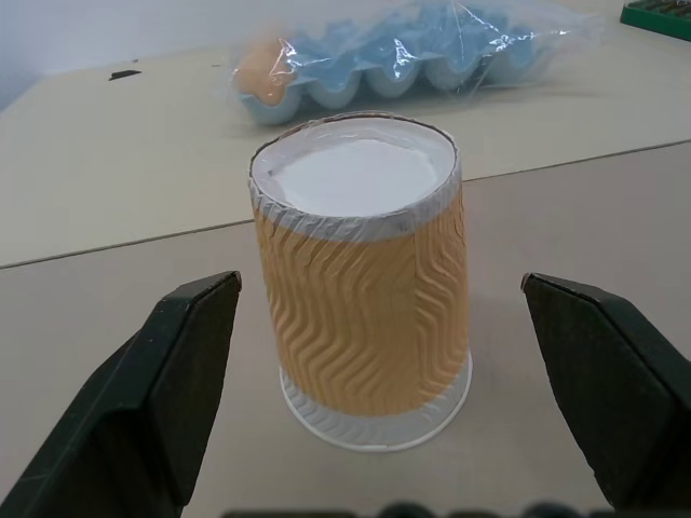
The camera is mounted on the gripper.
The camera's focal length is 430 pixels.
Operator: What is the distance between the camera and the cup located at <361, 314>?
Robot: 4.2 in
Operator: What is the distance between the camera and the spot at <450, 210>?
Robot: 4.2 in
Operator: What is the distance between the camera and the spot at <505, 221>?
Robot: 8.4 in
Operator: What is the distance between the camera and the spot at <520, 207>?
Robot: 8.7 in
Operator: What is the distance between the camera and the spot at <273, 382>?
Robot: 6.1 in
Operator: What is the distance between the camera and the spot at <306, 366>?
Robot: 4.8 in
